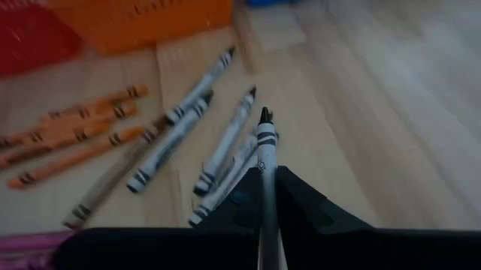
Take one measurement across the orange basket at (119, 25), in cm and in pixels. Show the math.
True span ≈ 12.3 cm
Opposite edges: (71, 26), (219, 26)
Span in the image = 219 - 71 = 148 px
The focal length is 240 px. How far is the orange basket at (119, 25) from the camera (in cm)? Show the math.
Distance = focal length · true span / span in the image = 240 · 12.3 / 148 = 19.9 cm
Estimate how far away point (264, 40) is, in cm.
22.2
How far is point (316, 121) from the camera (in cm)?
17.3
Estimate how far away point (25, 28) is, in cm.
19.2
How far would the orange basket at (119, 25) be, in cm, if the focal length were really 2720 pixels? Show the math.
Distance = focal length · true span / span in the image = 2720 · 12.3 / 148 = 226.1 cm
